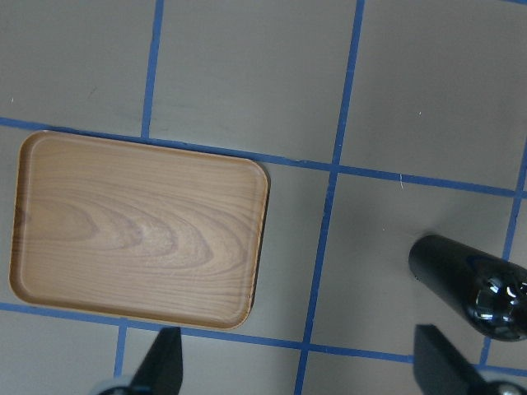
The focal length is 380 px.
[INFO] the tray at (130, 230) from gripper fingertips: 15 inches.
